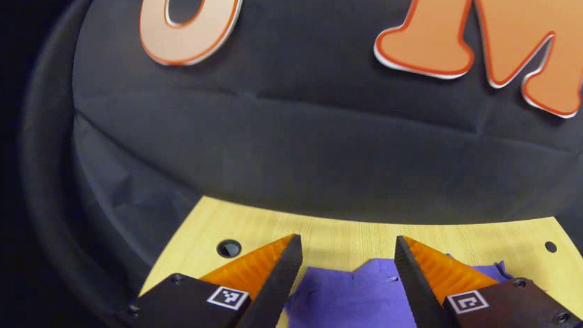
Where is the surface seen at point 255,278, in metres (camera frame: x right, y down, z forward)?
(-0.023, 0.067, 0.103)

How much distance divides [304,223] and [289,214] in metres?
0.050

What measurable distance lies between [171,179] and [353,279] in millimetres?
490

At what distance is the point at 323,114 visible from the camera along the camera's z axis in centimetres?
30.9

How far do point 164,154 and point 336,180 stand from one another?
0.391 m

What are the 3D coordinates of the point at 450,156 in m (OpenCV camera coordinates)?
(0.258, -0.012, 0.300)

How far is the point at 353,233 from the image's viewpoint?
18.71 inches

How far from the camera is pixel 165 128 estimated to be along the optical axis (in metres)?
0.408

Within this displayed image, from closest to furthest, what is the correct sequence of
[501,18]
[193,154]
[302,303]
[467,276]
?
[467,276]
[501,18]
[302,303]
[193,154]

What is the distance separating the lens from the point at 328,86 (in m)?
0.276

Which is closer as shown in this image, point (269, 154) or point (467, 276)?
point (467, 276)

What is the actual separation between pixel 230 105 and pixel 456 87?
332 millimetres

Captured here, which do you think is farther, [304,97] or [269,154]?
[269,154]

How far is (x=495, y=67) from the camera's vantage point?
16.8cm

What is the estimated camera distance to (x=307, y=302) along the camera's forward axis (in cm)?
33.2

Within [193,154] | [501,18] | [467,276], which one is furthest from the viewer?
[193,154]

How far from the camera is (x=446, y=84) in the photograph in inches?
8.67

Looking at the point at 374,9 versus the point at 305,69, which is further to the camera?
the point at 305,69

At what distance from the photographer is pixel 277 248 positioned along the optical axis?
141mm

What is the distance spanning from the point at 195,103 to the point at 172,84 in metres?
0.064

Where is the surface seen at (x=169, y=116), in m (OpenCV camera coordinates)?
(-0.246, -0.098, 0.385)

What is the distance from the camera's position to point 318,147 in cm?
36.1

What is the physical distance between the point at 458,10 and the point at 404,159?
0.273 meters
